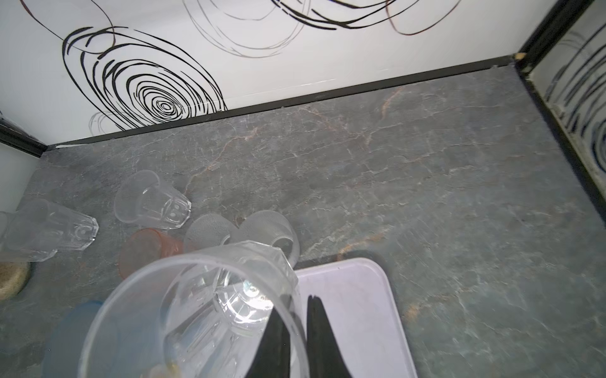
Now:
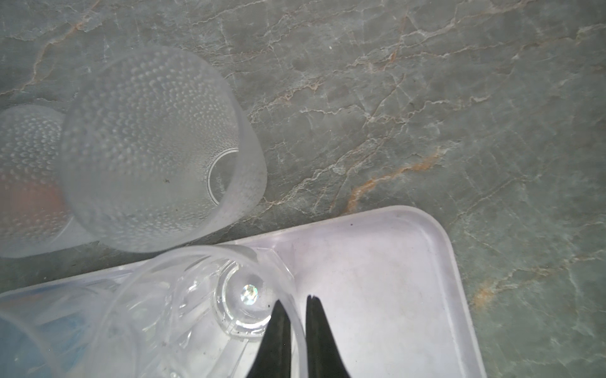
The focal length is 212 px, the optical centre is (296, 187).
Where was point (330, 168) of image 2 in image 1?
[328, 238]
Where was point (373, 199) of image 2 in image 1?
[350, 255]
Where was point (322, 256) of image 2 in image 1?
[323, 285]
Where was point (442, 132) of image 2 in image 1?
[384, 220]
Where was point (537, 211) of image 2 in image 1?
[437, 263]
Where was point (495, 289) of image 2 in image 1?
[418, 307]
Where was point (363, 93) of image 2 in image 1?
[343, 200]
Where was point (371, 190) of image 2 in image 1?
[349, 250]
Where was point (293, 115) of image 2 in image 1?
[309, 210]
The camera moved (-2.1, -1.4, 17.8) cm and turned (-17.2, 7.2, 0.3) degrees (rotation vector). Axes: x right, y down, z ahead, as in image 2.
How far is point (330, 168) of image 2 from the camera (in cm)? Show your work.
Same point in image 1: (328, 238)
Lens distortion: small
Corrected for the turn = (328, 238) rotated by (17.2, -7.2, -0.3) degrees = (301, 173)
Shift in x = 301 - 330 = -29 px
Pixels from centre = 301 - 296 = 5 px
Depth = (focal length · move right - pixels from centre · move ahead) / shift = (212 · (-2.1) - 5 · 17.8) / (-29) = (-445.2 - 89) / (-29) = -534.2 / (-29) = 18.4 cm
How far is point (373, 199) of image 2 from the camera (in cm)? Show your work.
Same point in image 1: (350, 255)
Lens distortion: small
Corrected for the turn = (350, 255) rotated by (17.2, -7.2, -0.3) degrees = (321, 188)
Shift in x = 321 - 373 = -52 px
Pixels from centre = 321 - 296 = 25 px
Depth = (focal length · move right - pixels from centre · move ahead) / shift = (212 · (-2.1) - 25 · 17.8) / (-52) = (-445.2 - 445) / (-52) = -890.2 / (-52) = 17.1 cm
